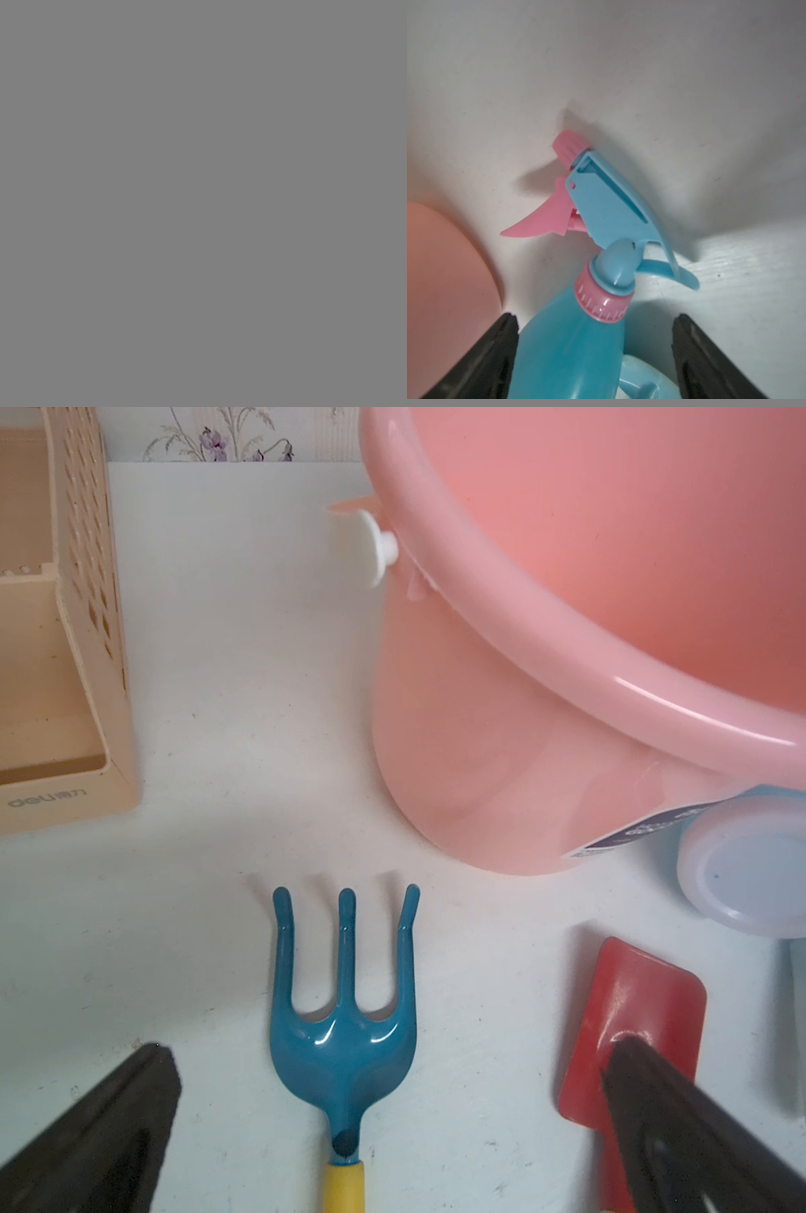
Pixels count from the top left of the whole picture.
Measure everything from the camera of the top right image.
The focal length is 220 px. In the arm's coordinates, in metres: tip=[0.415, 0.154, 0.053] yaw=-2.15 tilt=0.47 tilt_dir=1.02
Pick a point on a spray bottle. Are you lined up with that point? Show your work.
Spray bottle: pixel (569, 348)
Going straight down, the gripper lands at: (604, 301)
Error right in the picture ≈ -0.010 m
Error up in the picture ≈ -0.019 m
Picture right, in the arm's axes = (cos(yaw), sin(yaw)) = (cos(-2.15), sin(-2.15)) = (-0.547, -0.837)
Picture up, in the arm's axes = (-sin(yaw), cos(yaw)) = (0.837, -0.547)
Move = error right * picture right + error up * picture up = -0.010 * (-0.547, -0.837) + (-0.019) * (0.837, -0.547) = (-0.010, 0.019) m
Target = tip + move = (0.415, 0.154) + (-0.010, 0.019) = (0.405, 0.173) m
Distance to move = sqrt((-0.010)^2 + 0.019^2) = 0.021 m
Lined up (within 0.02 m)? 0.021 >= 0.02, so no
